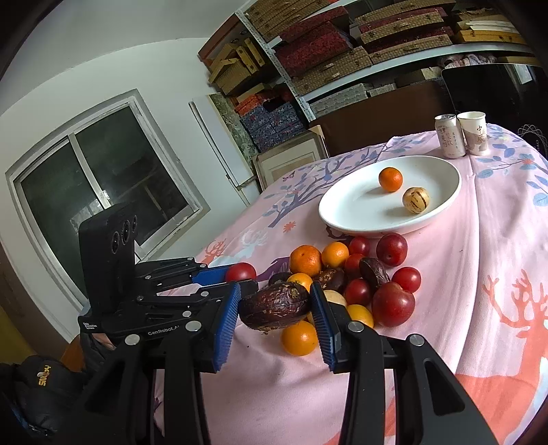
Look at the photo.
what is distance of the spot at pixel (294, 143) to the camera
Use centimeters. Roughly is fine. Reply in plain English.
The camera is separated from the spot at pixel (294, 143) by 136 cm.
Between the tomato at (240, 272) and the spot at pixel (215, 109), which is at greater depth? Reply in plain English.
From the camera's viewpoint, the farther of the tomato at (240, 272) and the spot at pixel (215, 109) is the spot at pixel (215, 109).
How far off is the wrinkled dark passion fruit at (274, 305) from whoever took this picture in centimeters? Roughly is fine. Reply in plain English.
The distance between the camera and the wrinkled dark passion fruit at (274, 305) comes out to 11 cm.
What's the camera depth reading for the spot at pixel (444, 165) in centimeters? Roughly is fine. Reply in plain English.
From where the picture was taken, the spot at pixel (444, 165) is about 26 cm away.
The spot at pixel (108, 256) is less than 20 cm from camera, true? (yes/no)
yes
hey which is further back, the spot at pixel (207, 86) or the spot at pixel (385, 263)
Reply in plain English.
Of the spot at pixel (207, 86) and the spot at pixel (385, 263), the more remote from the camera is the spot at pixel (207, 86).
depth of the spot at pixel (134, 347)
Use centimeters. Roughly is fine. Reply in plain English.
Seen from the camera, the spot at pixel (134, 347) lies at a depth of 6 cm.
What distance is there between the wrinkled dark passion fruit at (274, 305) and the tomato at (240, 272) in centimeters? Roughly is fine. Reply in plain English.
The segment joining the wrinkled dark passion fruit at (274, 305) and the tomato at (240, 272) has a length of 9 cm.
